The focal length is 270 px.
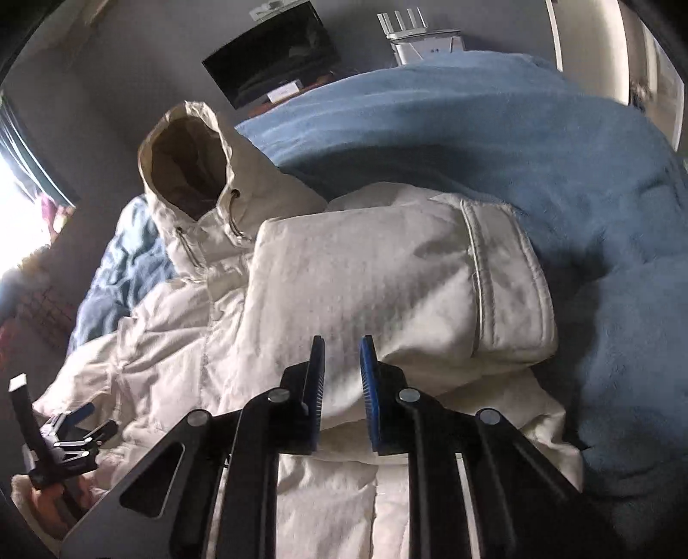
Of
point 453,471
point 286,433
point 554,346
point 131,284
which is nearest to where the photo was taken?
point 453,471

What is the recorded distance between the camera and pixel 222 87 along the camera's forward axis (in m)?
1.167

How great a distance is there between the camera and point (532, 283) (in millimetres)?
125

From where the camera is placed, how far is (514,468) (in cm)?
4.3

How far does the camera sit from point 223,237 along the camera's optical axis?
31.1 centimetres

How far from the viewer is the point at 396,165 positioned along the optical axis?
33.5 cm

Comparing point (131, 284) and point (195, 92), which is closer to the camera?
point (131, 284)

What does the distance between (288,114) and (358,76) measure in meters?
0.189

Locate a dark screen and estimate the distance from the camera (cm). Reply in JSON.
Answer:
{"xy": [275, 59], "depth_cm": 106.9}

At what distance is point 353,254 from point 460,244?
65mm

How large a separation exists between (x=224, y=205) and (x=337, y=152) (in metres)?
0.220

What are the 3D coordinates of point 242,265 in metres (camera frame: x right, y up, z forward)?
(-0.126, 0.018, 0.315)

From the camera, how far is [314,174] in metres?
0.399

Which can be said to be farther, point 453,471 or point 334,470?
point 334,470

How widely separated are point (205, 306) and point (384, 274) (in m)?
0.265

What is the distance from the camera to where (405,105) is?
350 mm

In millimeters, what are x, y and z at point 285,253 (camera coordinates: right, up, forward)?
(-38, 18, 170)

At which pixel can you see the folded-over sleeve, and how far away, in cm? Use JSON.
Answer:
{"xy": [387, 275], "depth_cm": 14.1}

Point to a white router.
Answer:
(425, 34)

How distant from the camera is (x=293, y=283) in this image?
0.512ft
